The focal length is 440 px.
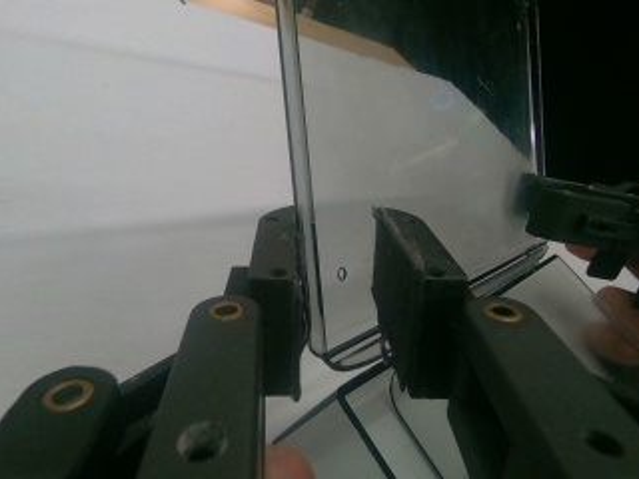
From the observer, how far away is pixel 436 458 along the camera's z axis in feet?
0.498

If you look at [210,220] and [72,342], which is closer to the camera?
[72,342]

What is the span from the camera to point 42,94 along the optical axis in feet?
0.529

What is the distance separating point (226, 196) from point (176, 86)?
7.7 centimetres

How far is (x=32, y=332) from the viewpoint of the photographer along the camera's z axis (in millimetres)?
105

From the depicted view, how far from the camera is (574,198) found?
218mm

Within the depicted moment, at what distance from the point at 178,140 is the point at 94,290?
91 mm

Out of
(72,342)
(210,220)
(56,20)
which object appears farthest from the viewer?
(56,20)

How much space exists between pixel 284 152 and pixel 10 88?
4.98 inches

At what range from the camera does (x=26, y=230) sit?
0.122 meters

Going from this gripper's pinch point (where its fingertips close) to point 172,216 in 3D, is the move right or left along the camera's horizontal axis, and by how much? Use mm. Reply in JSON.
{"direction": "left", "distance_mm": 58}

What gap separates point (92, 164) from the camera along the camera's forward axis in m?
0.153

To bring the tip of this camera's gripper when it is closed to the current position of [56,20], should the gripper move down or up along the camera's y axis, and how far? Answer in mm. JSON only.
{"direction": "up", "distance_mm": 106}

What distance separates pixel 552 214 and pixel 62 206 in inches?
8.48

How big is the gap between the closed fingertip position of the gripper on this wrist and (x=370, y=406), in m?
0.070

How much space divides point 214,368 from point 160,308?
0.266 feet

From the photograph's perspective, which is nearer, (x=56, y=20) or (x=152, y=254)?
(x=152, y=254)

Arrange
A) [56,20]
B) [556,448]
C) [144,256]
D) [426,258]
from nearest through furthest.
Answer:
[556,448]
[426,258]
[144,256]
[56,20]

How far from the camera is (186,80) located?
0.229m

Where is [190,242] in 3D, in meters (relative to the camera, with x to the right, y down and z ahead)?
(-0.047, 0.001, 0.156)

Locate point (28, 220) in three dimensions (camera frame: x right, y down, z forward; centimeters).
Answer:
(-8.7, -0.6, 12.4)

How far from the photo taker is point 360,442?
139 mm

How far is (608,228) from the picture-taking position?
0.224 m

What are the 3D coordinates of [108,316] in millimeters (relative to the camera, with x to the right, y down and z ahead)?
(-60, 22, 120)

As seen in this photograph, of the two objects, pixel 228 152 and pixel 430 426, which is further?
pixel 228 152

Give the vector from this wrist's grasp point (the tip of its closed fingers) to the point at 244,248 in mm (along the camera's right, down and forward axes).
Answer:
(-33, 2, 58)

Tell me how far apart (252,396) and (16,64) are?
18.1 centimetres
